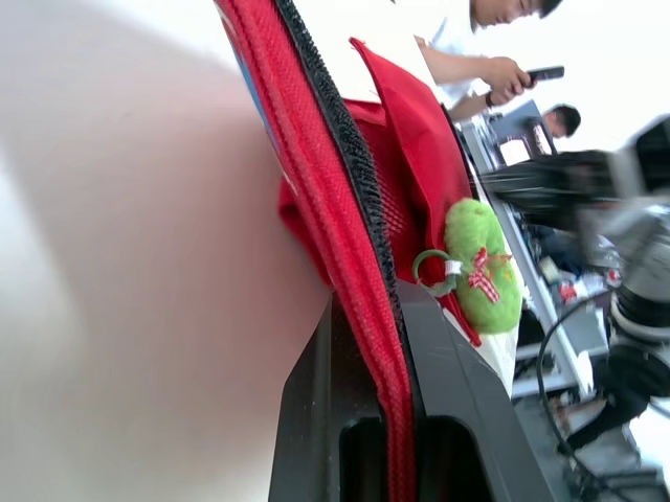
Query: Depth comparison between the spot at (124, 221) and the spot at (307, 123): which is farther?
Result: spot at (124, 221)
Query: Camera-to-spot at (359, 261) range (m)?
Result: 0.062
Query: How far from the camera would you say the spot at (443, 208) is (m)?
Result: 0.209
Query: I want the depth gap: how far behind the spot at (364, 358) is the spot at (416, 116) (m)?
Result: 0.141
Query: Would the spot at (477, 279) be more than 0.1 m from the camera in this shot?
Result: yes
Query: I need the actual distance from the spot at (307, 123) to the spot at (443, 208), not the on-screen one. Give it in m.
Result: 0.158
